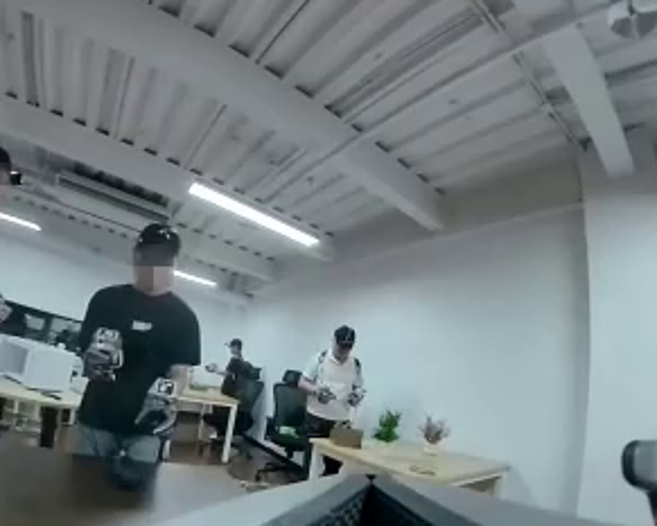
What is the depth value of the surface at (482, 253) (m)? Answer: roughly 2.688 m
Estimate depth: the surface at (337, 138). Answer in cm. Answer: roughly 244.0 cm
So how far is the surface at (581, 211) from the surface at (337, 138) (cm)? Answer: roughly 186.8 cm
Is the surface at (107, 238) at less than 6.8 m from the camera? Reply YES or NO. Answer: YES
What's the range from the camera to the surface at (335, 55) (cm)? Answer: roughly 200.8 cm
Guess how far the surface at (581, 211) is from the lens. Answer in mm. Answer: roughly 2114 mm
